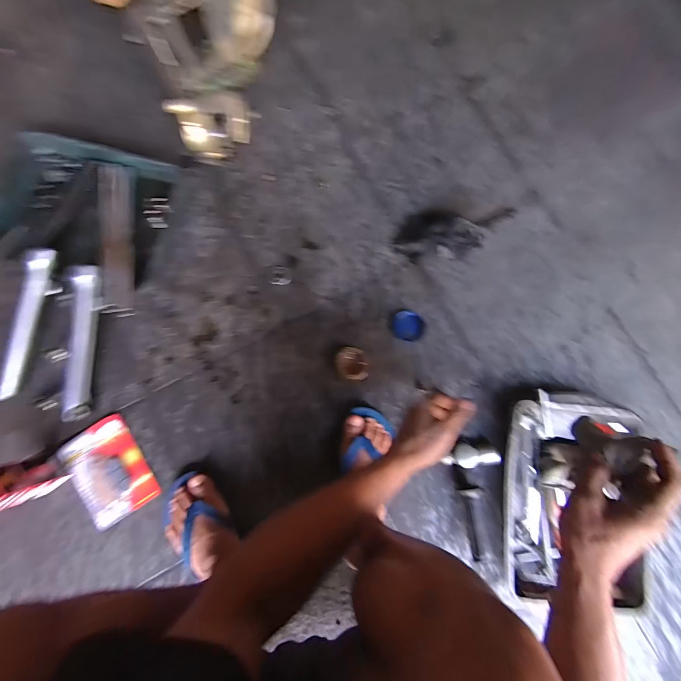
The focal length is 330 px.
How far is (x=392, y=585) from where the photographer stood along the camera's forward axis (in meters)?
0.285

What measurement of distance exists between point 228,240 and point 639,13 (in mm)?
1082

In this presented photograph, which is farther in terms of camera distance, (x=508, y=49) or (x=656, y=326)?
(x=508, y=49)

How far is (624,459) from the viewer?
350 mm

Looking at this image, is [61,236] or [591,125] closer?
[61,236]

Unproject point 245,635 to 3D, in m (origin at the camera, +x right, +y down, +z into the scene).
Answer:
(-0.075, 0.233, 0.264)

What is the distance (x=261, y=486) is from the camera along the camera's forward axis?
24.15 inches

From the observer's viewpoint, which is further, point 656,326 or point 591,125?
point 591,125

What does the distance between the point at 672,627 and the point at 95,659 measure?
891 millimetres

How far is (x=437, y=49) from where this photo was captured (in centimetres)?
76.9

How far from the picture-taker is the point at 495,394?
2.127 feet

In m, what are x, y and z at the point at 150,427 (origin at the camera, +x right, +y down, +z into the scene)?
(-0.356, 0.163, 0.627)

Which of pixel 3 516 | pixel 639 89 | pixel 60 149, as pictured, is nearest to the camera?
pixel 3 516

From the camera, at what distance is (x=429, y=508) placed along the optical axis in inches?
24.29

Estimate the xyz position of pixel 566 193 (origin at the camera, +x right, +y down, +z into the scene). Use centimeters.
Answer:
(47.3, -30.7, 69.8)

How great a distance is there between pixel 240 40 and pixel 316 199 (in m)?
0.283

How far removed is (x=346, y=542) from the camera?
1.282 ft

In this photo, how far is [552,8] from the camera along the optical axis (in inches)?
31.44

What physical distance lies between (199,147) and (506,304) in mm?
601

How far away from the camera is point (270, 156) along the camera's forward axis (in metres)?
0.719

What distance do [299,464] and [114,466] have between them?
0.338 m

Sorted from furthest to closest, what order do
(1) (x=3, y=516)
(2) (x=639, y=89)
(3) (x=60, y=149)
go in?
1. (2) (x=639, y=89)
2. (3) (x=60, y=149)
3. (1) (x=3, y=516)

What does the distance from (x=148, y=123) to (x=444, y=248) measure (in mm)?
691
